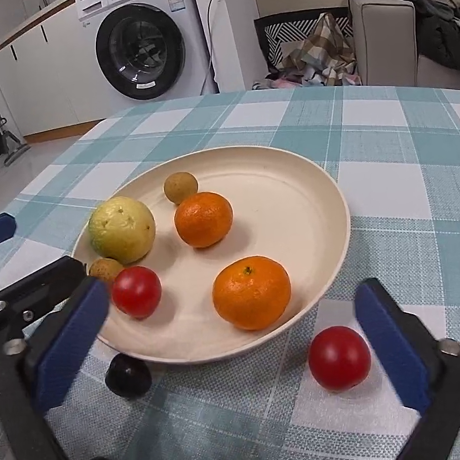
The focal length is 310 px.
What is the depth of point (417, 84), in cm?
85.9
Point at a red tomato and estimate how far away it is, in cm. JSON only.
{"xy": [137, 292], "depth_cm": 16.7}
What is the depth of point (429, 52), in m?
0.76
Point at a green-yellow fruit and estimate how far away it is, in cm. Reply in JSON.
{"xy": [122, 228], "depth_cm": 19.3}
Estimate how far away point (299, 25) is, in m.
1.43
